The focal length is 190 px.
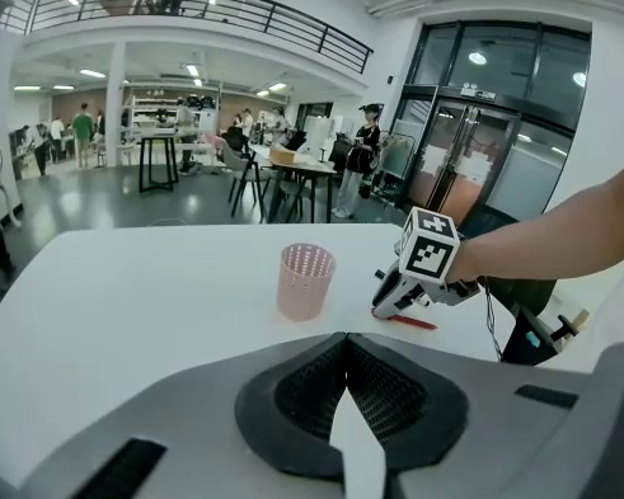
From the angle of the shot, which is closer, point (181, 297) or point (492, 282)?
point (181, 297)

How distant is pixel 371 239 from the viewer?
62.0cm

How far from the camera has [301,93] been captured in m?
4.858

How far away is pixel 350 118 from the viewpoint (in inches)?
176.24

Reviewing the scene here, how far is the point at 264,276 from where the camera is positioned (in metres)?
0.384

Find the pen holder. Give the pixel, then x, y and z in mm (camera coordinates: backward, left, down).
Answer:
(306, 282), at (-261, 7, 45)

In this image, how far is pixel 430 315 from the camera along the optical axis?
360mm

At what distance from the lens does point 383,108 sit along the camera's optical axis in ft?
11.664

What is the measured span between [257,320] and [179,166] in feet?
13.453

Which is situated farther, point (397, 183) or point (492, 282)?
point (397, 183)

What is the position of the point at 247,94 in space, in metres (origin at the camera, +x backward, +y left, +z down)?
(-4.873, 2.169, -4.694)

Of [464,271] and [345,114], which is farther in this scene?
[345,114]

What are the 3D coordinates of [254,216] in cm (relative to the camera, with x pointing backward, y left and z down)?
(-224.8, 68.0, -38.4)

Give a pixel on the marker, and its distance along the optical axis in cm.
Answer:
(418, 323), 33.3 cm

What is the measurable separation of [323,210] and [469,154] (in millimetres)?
2803

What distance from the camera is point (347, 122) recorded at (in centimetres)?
446.3

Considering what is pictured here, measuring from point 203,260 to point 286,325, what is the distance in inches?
8.70

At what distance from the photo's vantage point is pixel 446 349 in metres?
0.286

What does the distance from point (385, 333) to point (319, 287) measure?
0.513 ft
